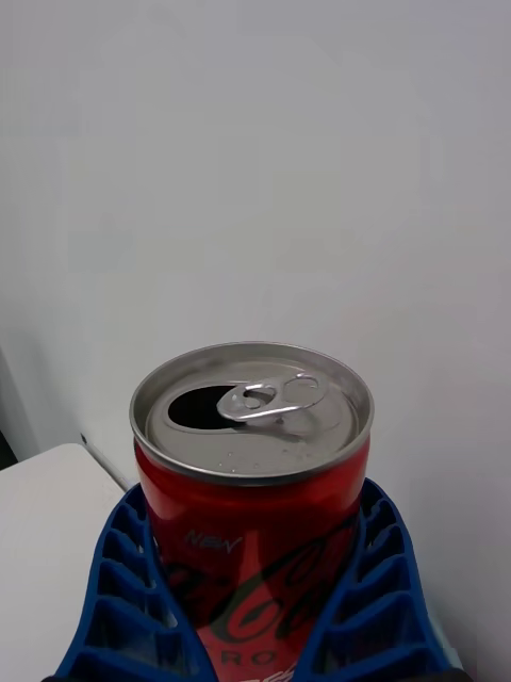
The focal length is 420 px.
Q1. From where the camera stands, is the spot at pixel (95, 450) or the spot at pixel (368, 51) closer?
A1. the spot at pixel (368, 51)

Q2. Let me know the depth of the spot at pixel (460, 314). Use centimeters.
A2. 17.8cm

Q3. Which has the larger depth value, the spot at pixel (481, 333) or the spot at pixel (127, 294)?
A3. the spot at pixel (127, 294)

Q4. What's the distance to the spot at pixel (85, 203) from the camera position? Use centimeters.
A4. 44.3cm

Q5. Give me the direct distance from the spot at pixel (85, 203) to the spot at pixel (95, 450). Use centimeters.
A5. 45.8cm

